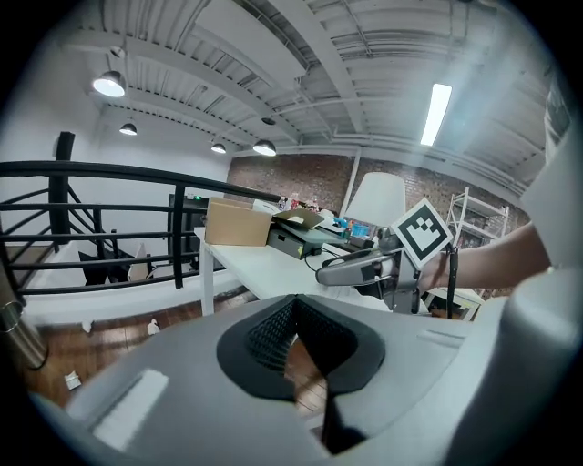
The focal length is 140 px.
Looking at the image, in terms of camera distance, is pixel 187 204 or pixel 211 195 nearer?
pixel 187 204

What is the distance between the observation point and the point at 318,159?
11.104 feet

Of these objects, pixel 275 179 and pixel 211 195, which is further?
pixel 211 195

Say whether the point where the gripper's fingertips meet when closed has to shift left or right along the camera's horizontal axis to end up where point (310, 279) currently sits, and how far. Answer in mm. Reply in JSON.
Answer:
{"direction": "right", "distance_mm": 43}

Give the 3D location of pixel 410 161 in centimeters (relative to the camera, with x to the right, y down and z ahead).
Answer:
(243.9, -141.4, 214.7)

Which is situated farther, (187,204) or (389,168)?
(187,204)

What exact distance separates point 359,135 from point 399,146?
2.752 ft

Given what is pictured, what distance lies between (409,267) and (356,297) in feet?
0.79

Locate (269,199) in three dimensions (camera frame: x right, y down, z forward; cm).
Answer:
(-23.5, -30.7, 137.4)

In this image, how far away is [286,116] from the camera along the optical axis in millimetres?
2840

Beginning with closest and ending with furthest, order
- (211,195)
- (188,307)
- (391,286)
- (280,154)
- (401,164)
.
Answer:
(391,286) < (188,307) < (401,164) < (280,154) < (211,195)

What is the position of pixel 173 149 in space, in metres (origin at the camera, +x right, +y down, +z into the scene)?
(-4.355, -2.948, 3.678)

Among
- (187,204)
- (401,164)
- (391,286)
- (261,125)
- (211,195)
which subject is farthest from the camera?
(211,195)

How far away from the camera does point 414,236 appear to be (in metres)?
0.14

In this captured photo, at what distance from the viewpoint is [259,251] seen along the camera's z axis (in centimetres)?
47.6

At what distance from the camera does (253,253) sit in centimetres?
45.2

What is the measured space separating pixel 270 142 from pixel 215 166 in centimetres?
406.6

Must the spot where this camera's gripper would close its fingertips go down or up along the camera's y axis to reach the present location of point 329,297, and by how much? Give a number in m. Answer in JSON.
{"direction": "down", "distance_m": 0.113}

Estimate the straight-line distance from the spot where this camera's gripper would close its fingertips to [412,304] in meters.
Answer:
0.17

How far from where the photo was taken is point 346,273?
0.597ft

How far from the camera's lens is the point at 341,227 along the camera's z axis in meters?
1.04

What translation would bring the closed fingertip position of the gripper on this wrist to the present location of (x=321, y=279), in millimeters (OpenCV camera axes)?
(37, 24, 93)

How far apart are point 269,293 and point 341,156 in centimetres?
358.8

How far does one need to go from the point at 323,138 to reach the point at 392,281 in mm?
4141

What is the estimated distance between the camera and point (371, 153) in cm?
260.0

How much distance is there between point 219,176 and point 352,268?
6.86 m

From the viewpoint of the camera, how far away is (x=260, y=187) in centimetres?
470.3
